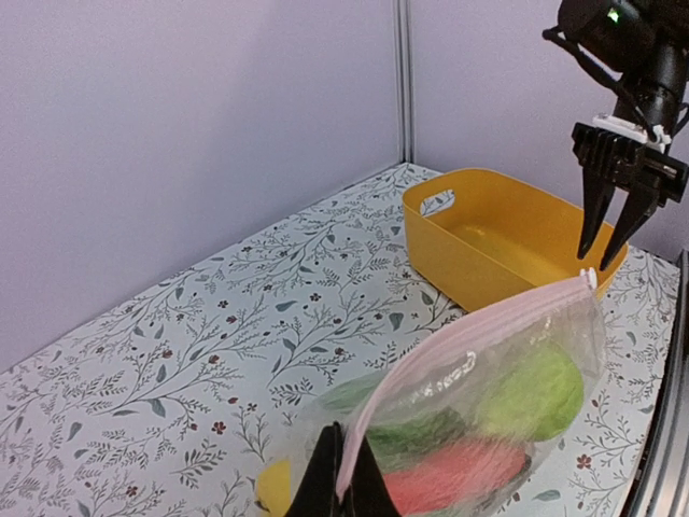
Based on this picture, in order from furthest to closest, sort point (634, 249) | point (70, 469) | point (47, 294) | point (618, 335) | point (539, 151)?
point (539, 151)
point (634, 249)
point (47, 294)
point (618, 335)
point (70, 469)

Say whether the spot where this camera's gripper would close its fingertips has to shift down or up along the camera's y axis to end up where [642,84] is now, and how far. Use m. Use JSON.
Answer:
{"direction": "up", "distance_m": 0.181}

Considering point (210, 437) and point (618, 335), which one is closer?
point (210, 437)

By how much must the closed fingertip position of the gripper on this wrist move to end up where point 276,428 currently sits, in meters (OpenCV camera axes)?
(-0.071, 0.137, 0.270)

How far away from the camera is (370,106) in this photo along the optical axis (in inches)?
32.04

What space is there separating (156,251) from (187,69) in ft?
1.014

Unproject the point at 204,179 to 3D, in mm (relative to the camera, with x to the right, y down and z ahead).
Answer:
(-237, -129, 597)

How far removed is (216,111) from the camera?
0.565m

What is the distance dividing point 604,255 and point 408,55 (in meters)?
0.758

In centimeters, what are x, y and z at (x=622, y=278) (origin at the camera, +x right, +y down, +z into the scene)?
(47.4, 4.1, 49.3)

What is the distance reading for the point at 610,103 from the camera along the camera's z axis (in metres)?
0.532

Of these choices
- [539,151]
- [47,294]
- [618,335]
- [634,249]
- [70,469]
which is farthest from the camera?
[539,151]

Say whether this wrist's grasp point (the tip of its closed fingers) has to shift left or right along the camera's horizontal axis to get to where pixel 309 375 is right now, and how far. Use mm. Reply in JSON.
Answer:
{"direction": "left", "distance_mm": 38}

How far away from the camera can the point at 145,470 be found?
1.035 feet

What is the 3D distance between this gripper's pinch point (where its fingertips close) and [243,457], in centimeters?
30.7

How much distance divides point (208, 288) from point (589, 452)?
22.72 inches

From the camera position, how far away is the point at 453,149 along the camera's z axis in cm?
86.3

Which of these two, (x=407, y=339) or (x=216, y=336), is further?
(x=216, y=336)

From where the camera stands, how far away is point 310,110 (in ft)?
2.300

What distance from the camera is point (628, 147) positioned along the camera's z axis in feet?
0.505

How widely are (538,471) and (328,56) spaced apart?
767 mm

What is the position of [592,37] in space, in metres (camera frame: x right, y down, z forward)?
(0.177, -0.152, 0.185)

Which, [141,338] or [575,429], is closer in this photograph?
[575,429]

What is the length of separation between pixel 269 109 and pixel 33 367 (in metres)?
0.616

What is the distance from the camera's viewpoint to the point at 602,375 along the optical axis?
1.176 ft

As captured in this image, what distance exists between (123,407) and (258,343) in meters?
0.204

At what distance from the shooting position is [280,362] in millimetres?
438
